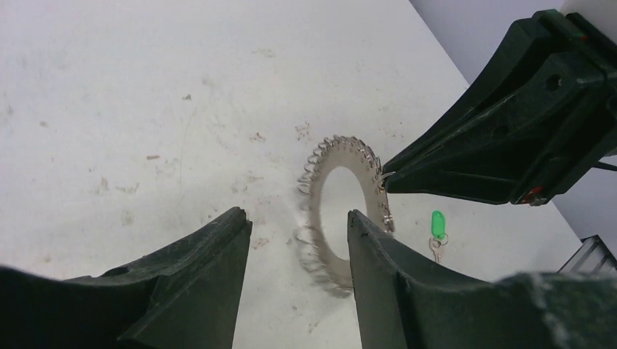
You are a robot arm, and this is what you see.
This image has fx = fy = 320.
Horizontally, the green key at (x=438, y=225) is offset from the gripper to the right.
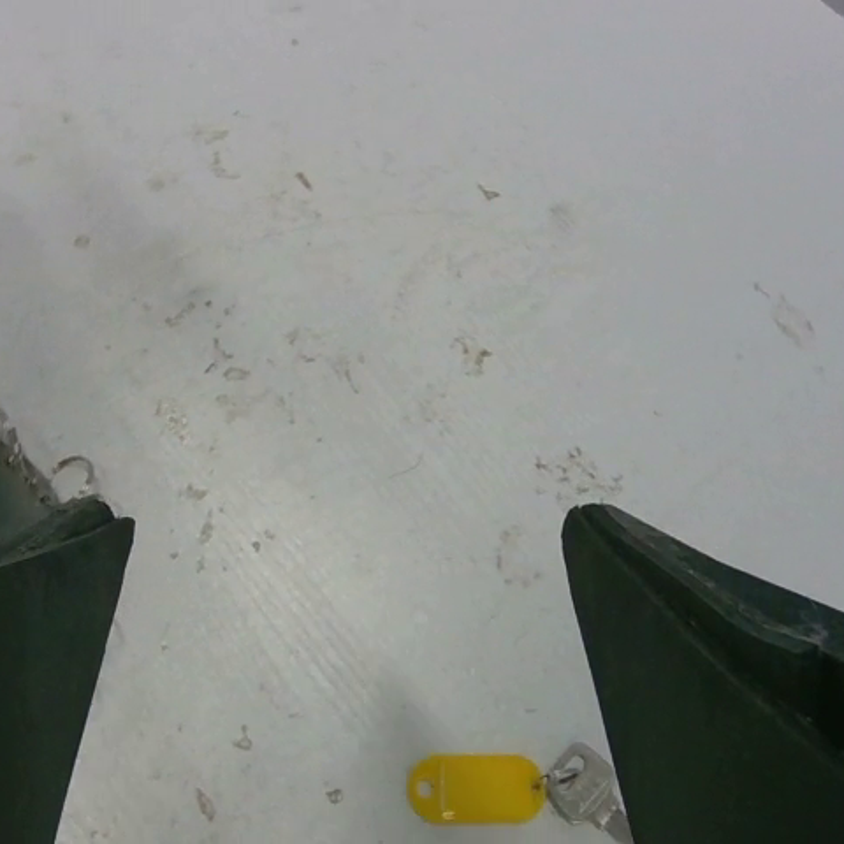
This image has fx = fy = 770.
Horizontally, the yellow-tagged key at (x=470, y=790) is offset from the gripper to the right.
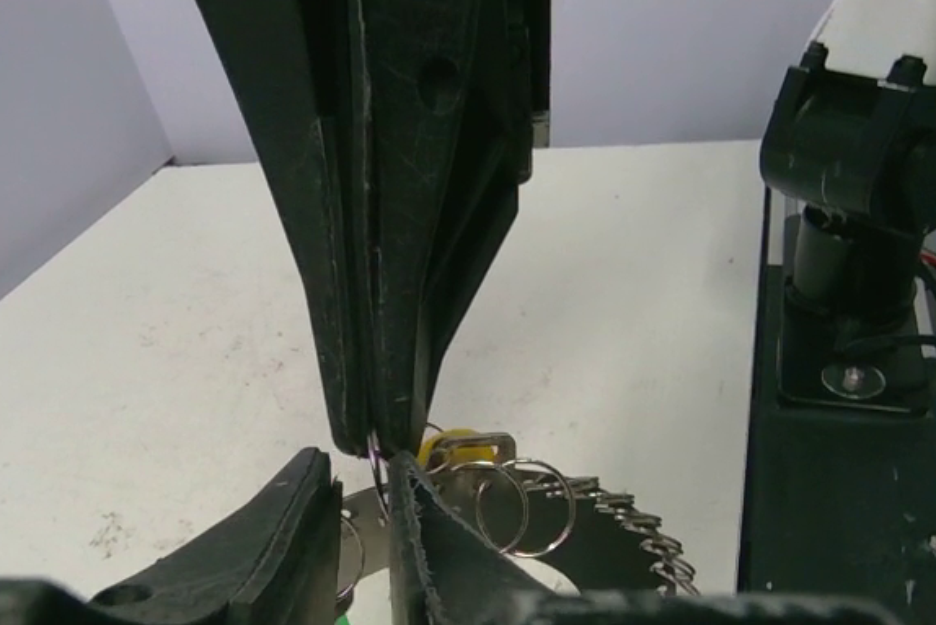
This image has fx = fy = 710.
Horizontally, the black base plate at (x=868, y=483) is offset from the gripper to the right.
